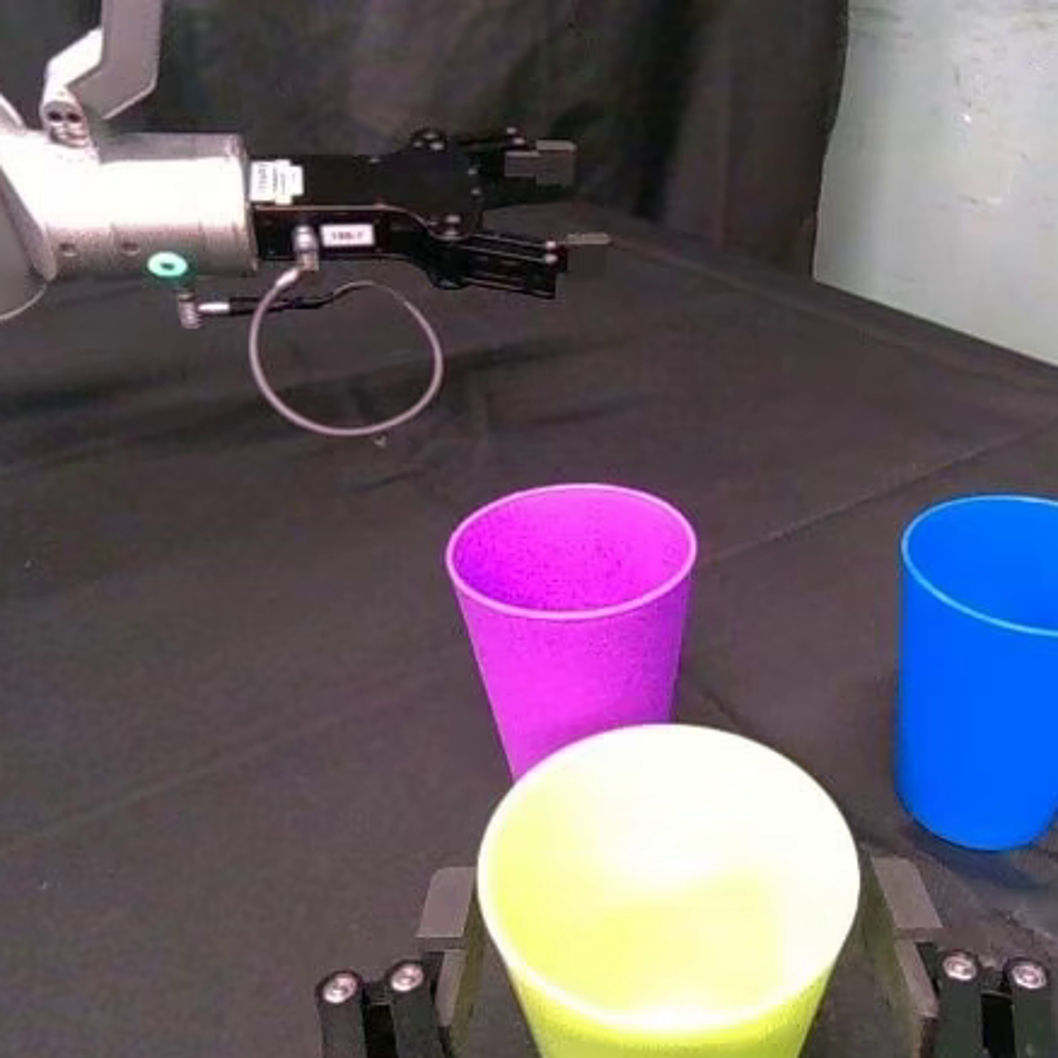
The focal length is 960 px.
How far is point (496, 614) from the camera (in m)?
0.223
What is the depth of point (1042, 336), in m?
0.838
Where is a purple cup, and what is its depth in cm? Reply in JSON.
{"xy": [568, 573], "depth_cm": 28.1}
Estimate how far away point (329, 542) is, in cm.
40.7
